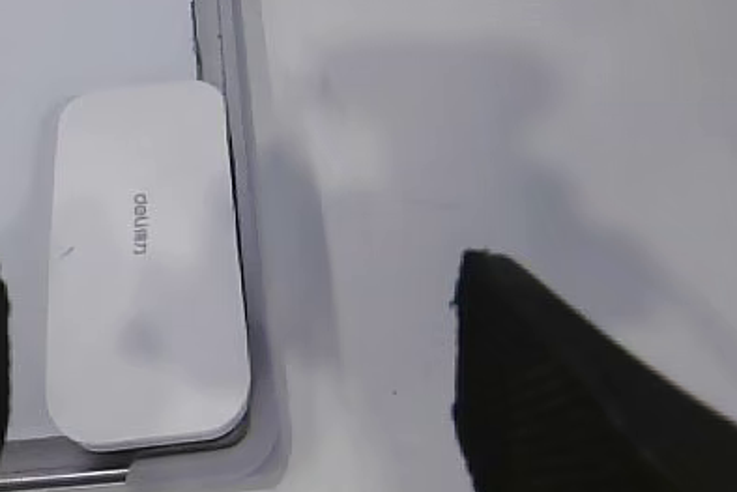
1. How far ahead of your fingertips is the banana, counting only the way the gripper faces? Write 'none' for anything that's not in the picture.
none
2. How far forward of the tool tip is the white eraser, along the tool axis? Write 'none' for anything that's not in the picture.
Roughly 14.8cm.
